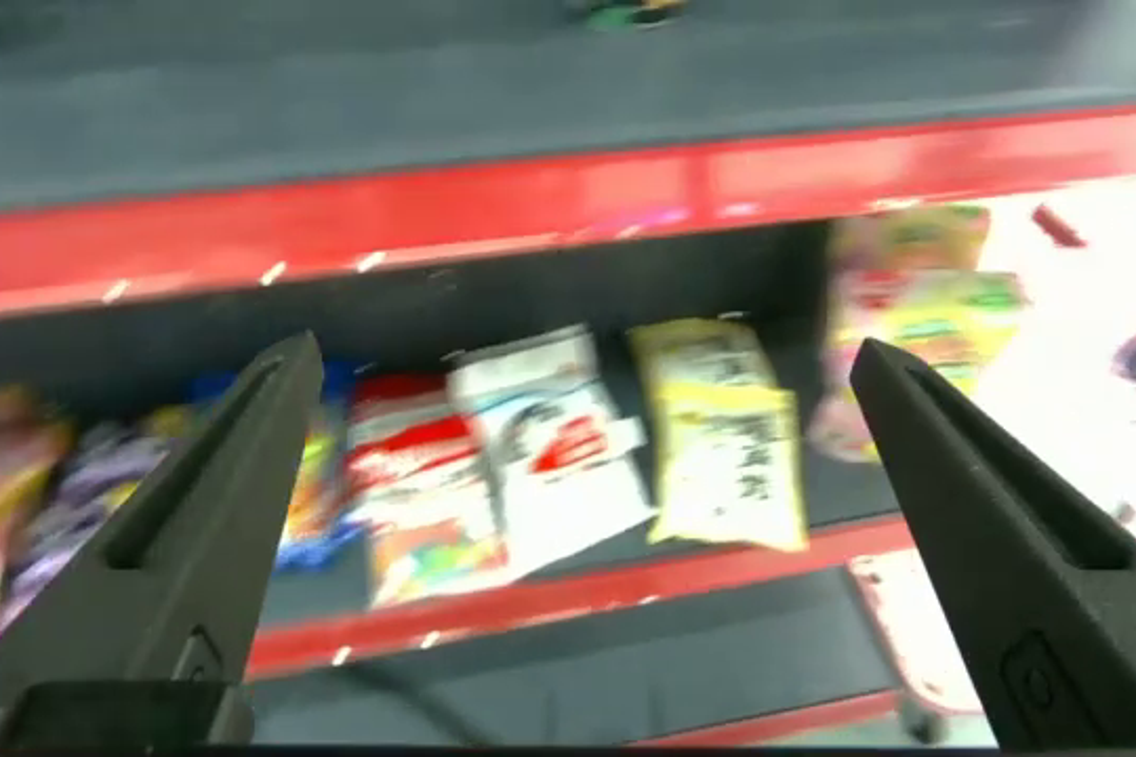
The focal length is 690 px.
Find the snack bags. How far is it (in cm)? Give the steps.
Location: (710, 453)
Edges: (655, 442), (798, 428)
Size in pixels = sqrt((798 - 655)^2 + (442 - 428)^2) = 144 px
Real size ≈ 14.6 cm
Depth = focal length * real size / size in pixels = 690 * 14.6 / 144 = 70.0 cm
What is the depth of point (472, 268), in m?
0.718
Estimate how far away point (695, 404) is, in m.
0.726
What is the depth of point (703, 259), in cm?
76.9
